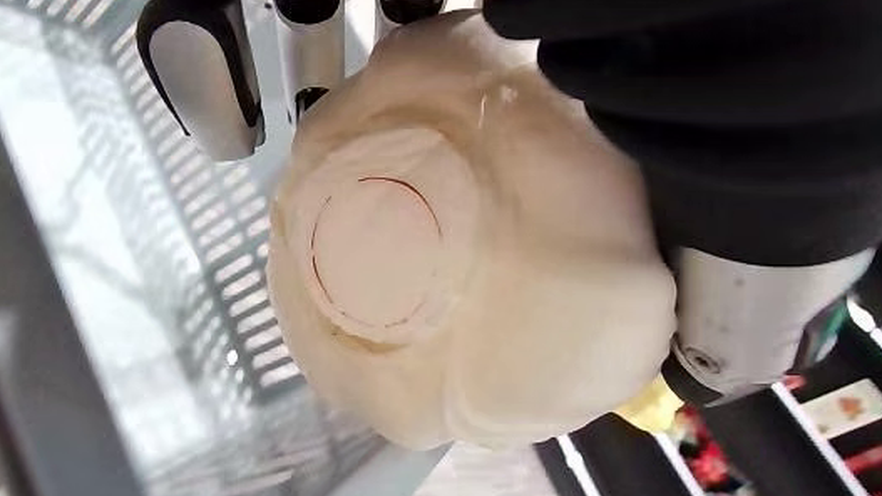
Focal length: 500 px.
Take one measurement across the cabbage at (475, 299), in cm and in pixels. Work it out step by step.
Actual size ≈ 8.2 cm
Opposite edges: (388, 36), (523, 443)
Size in pixels = √((523 − 388)² + (443 − 36)²) = 429 px
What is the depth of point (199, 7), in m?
0.09
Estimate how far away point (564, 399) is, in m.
0.09
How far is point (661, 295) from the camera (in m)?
0.08
